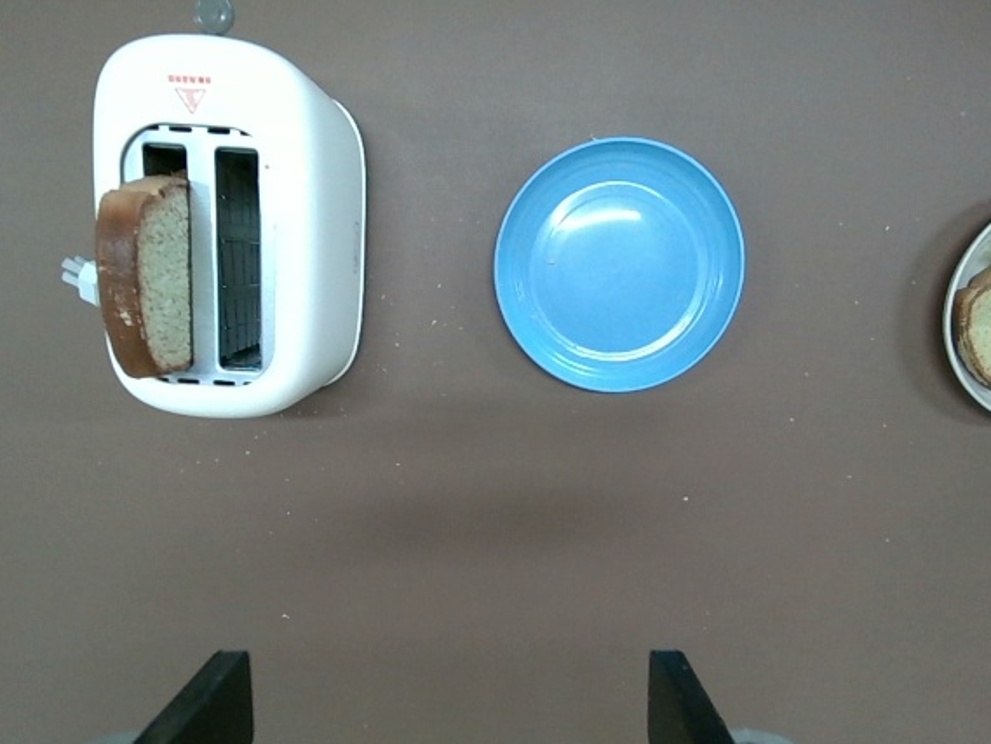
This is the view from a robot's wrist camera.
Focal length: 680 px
tool tip to the toaster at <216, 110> (mm) = 346
fingertip plane to the blue plate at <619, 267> (mm) = 398
the bread at <143, 229> depth along approach from the fingertips (mm) = 183
